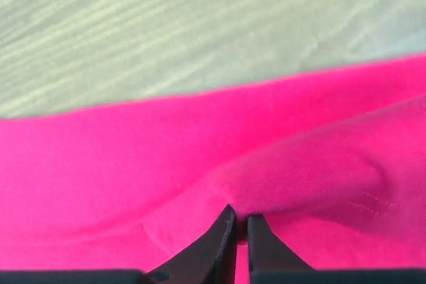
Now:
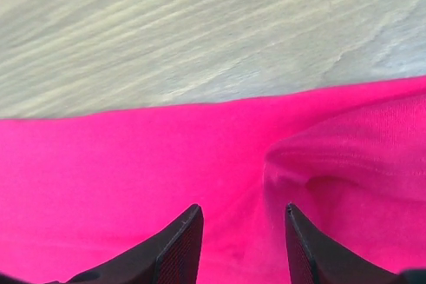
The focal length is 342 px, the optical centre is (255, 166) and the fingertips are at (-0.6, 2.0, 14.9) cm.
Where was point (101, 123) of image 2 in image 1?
[85, 119]
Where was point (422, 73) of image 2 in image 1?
[394, 56]
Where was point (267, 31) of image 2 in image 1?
[246, 23]
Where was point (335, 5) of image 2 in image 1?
out of view
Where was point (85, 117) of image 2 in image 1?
[68, 114]
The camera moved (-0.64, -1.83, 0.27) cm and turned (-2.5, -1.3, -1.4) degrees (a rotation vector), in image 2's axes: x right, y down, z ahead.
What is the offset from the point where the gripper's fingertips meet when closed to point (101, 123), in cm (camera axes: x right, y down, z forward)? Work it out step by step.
Match in image 1: (85, 119)
Lens distortion: small
Corrected for the turn = (85, 119) rotated by (2.5, 1.3, 1.4) degrees = (95, 100)
Parallax in y = 100 - 123 = -23 px
Pixels from centre = 100 - 166 = -66 px
Depth = (focal length * move down - pixels from centre * move ahead) / parallax = (342 * (-1.83) - (-66) * 0.27) / (-23) = (-625.86 - (-17.82)) / (-23) = -608.04 / (-23) = 26.4 cm
Right of the camera = (x - centre x) * depth / focal length = (101 - 255) * 26.4 / 342 = -11.9 cm
Down from the camera = (y - centre y) * depth / focal length = (123 - 166) * 26.4 / 342 = -3.3 cm
From the fingertips = (right, down, depth) - fingertips = (-11.9, -3.3, 26.4) - (-0.6, 2.0, 14.9) = (-11.3, -5.3, 11.5) cm
Would the fingertips close on that exact spot? no
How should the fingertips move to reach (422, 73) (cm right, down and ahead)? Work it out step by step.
Match in image 1: (394, 56)
Lens distortion: small
Corrected for the turn = (394, 56) rotated by (2.5, 1.3, 1.4) degrees = (408, 42)
Parallax in y = 42 - 73 = -31 px
Pixels from centre = 42 - 166 = -124 px
Depth = (focal length * move down - pixels from centre * move ahead) / parallax = (342 * (-1.83) - (-124) * 0.27) / (-31) = (-625.86 - (-33.48)) / (-31) = -592.38 / (-31) = 19.1 cm
Right of the camera = (x - centre x) * depth / focal length = (422 - 255) * 19.1 / 342 = 9.3 cm
Down from the camera = (y - centre y) * depth / focal length = (73 - 166) * 19.1 / 342 = -5.2 cm
From the fingertips = (right, down, depth) - fingertips = (9.3, -5.2, 19.1) - (-0.6, 2.0, 14.9) = (9.9, -7.2, 4.2) cm
Would the fingertips close on that exact spot? no
